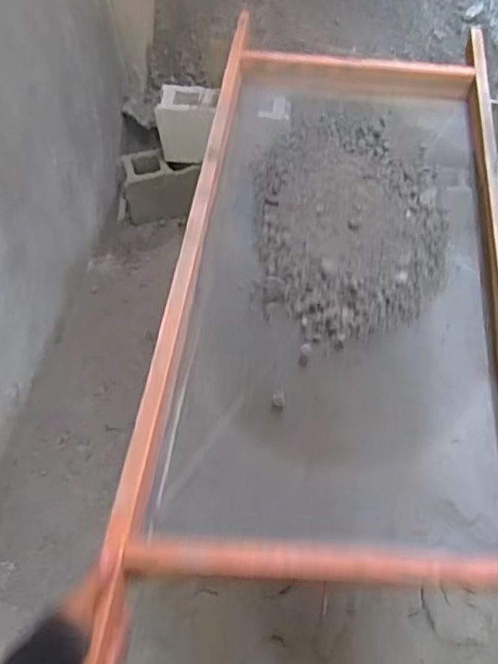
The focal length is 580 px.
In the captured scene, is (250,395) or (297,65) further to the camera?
(297,65)

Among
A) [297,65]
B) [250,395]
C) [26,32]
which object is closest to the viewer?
[250,395]

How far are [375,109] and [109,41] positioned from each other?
113.3cm

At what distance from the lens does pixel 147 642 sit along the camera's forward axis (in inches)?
44.12

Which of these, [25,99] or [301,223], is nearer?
[301,223]

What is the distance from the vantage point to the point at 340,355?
0.785 meters

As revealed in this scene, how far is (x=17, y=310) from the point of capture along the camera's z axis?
1.456 metres

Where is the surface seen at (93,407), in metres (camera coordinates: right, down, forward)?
(-0.353, 0.191, 1.408)

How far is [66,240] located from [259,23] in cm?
104.6

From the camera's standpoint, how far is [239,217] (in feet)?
2.989

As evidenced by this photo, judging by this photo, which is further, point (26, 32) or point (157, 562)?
point (26, 32)

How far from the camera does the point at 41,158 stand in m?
1.554

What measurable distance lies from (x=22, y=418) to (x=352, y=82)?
1.056m

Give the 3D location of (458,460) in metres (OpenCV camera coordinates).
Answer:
(0.425, 0.262, 1.088)

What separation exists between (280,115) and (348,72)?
156mm

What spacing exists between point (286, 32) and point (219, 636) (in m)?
1.875

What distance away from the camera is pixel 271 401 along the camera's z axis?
0.724 meters

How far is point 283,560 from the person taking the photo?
0.561m

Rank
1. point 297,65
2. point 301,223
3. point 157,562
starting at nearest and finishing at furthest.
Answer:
1. point 157,562
2. point 301,223
3. point 297,65

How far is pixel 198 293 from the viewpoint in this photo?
823 millimetres

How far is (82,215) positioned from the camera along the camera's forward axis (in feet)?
5.829

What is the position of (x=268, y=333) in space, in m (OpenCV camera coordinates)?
(0.034, 0.008, 0.802)

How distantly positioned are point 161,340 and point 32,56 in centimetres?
106.6
